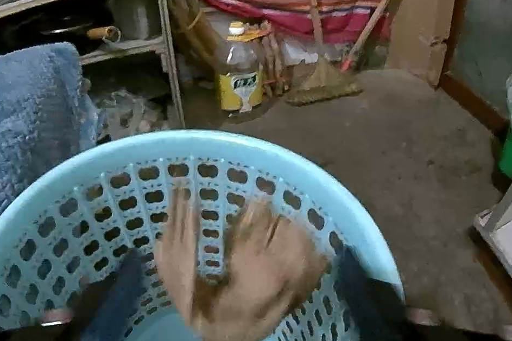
<question>If this shot were printed on clear film and looked at from the back, would the bottle at 238,60 appear on the right or left of the broom at 325,83?</question>
<answer>Right</answer>
<question>Looking at this photo, which side of the bottle at 238,60 holds the broom at 325,83, left or right?</question>
<answer>Right</answer>
